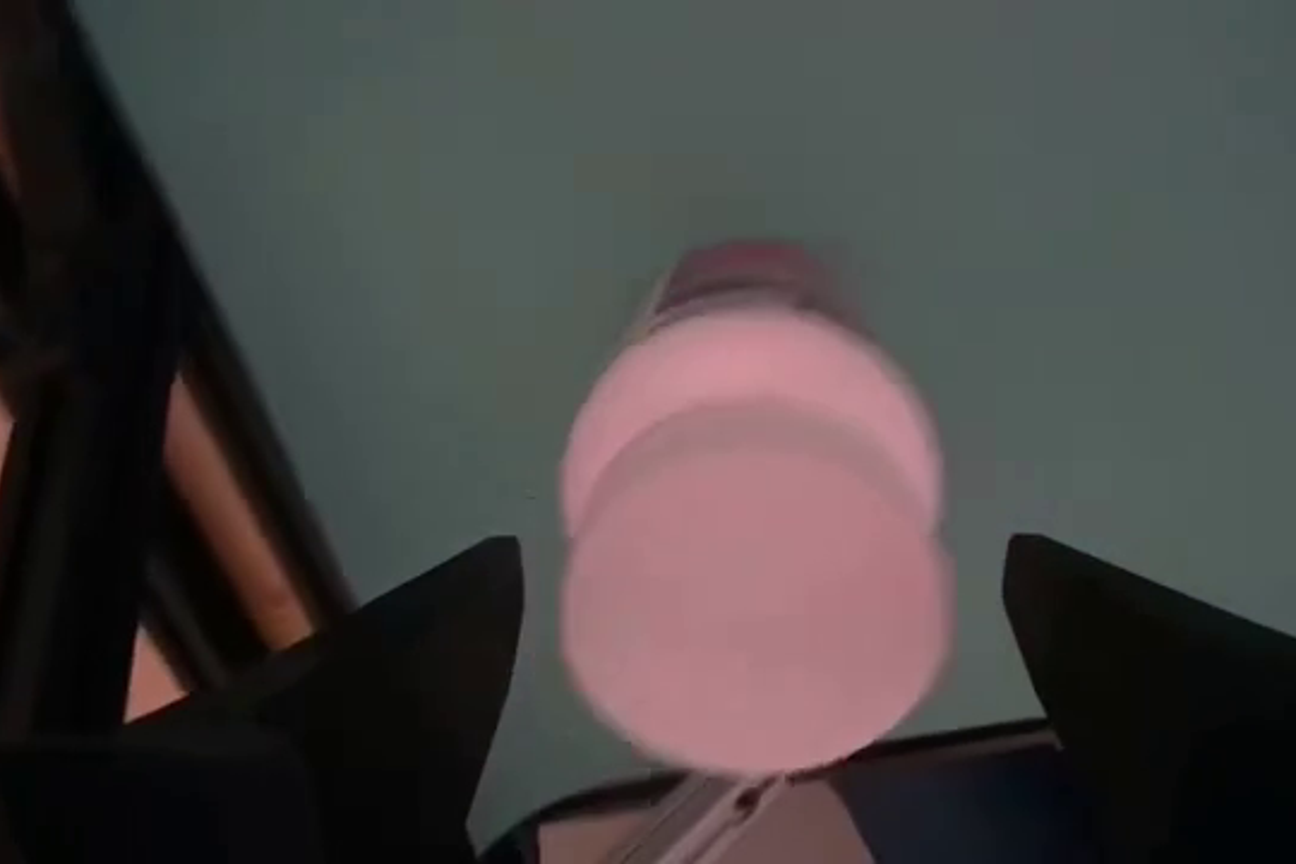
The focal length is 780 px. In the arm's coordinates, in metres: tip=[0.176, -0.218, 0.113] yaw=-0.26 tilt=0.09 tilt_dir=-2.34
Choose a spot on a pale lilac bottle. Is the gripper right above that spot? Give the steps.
Pale lilac bottle: pixel (757, 541)
Spot straight below the gripper: (767, 575)
Gap right in the picture: about -0.001 m
Gap up in the picture: about 0.009 m
Picture right, in the arm's axes = (cos(yaw), sin(yaw)) = (cos(-0.26), sin(-0.26)) = (0.966, -0.257)
Picture up, in the arm's axes = (-sin(yaw), cos(yaw)) = (0.257, 0.966)
Move = gap right * picture right + gap up * picture up = -0.001 * (0.966, -0.257) + 0.009 * (0.257, 0.966) = (0.001, 0.009) m
New position = tip + move = (0.176, -0.218) + (0.001, 0.009) = (0.177, -0.209) m
Length of the move = sqrt(0.001^2 + 0.009^2) = 0.009 m
Lined up (within 0.02 m)? 0.009 < 0.02, so yes
